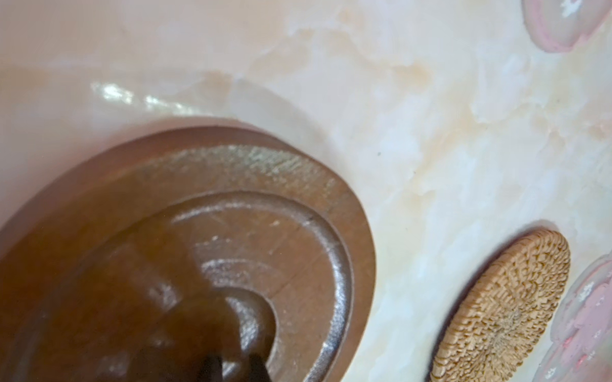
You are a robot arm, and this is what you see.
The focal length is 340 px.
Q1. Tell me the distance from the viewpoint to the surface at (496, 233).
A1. It's 178mm away.

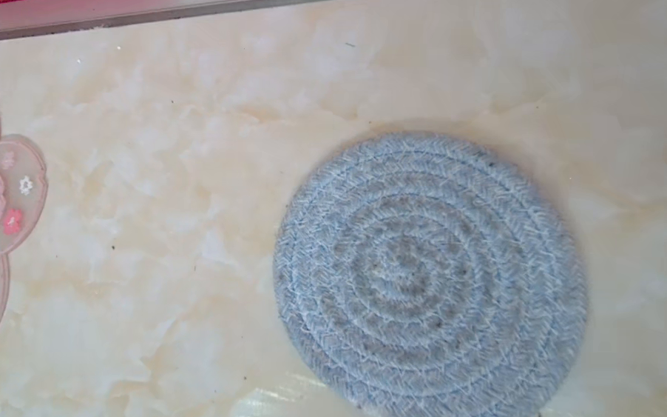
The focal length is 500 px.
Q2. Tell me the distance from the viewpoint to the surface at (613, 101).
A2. It's 208mm away.

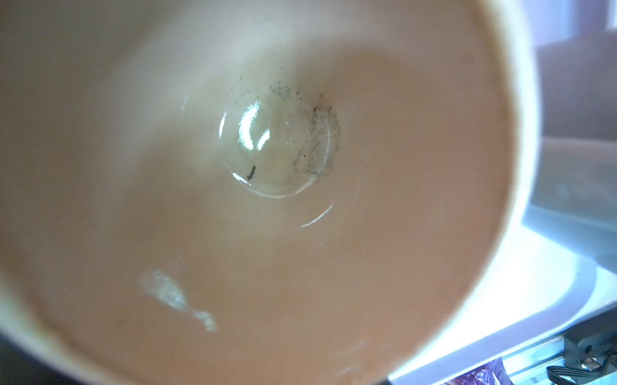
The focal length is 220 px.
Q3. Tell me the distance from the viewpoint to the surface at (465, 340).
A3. It's 180mm away.

